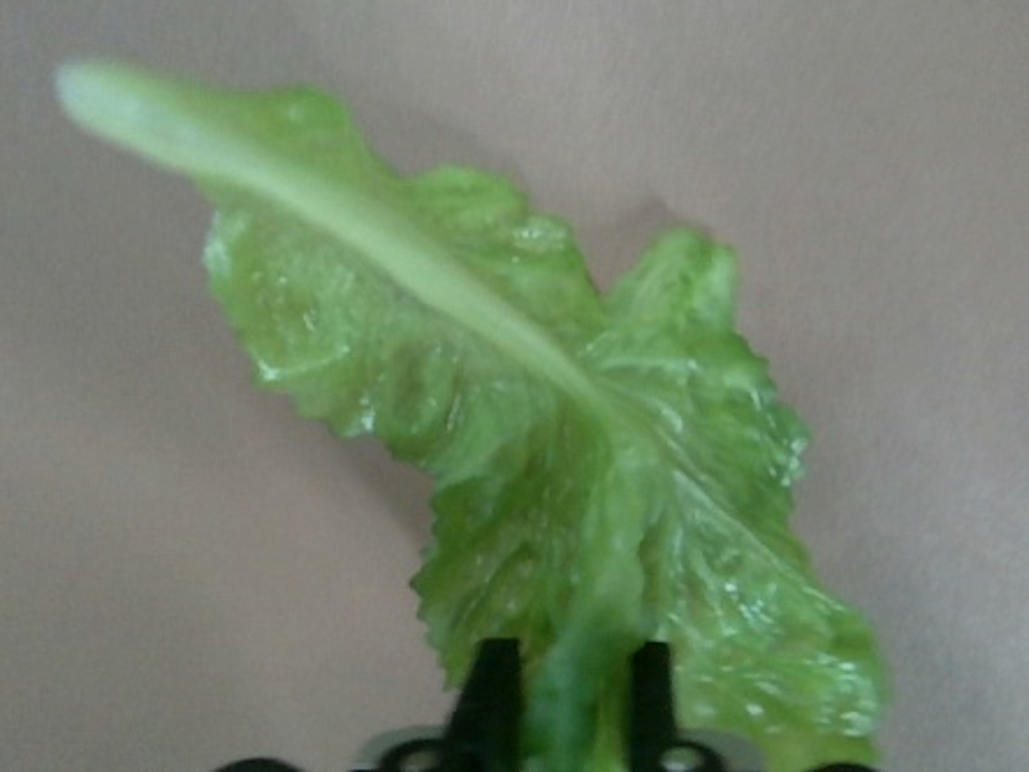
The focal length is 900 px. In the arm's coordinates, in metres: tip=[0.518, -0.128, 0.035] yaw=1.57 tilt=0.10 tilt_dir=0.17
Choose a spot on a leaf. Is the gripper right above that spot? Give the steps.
Leaf: at (555, 434)
Spot straight below the gripper: (572, 727)
Gap right in the image ≈ -0.001 m
Gap up in the image ≈ 0.055 m
Image right, in the arm's axes = (cos(yaw), sin(yaw)) = (cos(1.57), sin(1.57)) = (0.001, 1.000)
Image up, in the arm's axes = (-sin(yaw), cos(yaw)) = (-1.000, 0.001)
Move = gap right · image right + gap up · image up = -0.001 · (0.001, 1.000) + 0.055 · (-1.000, 0.001) = (-0.055, -0.001) m
New position = tip + move = (0.518, -0.128) + (-0.055, -0.001) = (0.463, -0.129) m
Length of the move = √((-0.055)² + (-0.001)²) = 0.055 m
Lined up (within 0.02 m)? 0.055 ≥ 0.02, so no
